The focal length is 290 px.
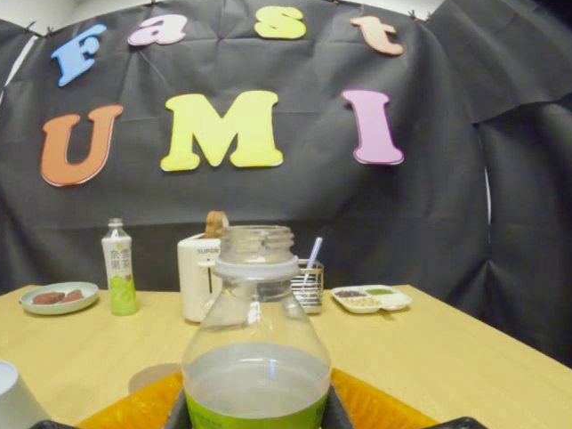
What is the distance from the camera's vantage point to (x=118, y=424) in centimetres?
6.3

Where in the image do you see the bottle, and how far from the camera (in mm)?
(256, 402), 82 mm

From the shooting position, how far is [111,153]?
2.427ft

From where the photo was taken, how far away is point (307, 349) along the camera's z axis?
10.1 centimetres

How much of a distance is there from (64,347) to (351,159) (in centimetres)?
85.1

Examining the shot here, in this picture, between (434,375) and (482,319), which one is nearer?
(434,375)

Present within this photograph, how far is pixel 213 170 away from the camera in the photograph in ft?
2.562

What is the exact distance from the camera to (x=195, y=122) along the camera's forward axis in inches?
31.27

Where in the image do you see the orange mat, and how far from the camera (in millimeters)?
(384, 412), 83 millimeters

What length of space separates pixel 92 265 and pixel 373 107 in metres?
1.033

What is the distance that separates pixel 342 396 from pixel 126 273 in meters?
0.520

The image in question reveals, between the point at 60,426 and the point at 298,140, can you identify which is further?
the point at 298,140

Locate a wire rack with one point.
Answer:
(309, 286)

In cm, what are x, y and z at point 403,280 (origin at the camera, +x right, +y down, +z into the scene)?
(36.7, 22.0, 81.2)

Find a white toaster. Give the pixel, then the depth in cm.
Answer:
[198,279], 45.7 cm

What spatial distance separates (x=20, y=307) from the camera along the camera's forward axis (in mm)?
410

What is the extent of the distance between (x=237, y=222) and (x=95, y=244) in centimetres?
42.8

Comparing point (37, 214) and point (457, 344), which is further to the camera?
point (37, 214)

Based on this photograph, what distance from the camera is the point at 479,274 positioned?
820mm

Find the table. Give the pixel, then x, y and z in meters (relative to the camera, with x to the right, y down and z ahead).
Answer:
(481, 376), at (0.257, 0.213, 0.235)

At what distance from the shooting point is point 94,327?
0.392 meters

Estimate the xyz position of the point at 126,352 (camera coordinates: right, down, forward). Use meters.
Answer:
(-0.230, 0.222, 0.322)

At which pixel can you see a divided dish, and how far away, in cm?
[371, 297], 57.0 cm
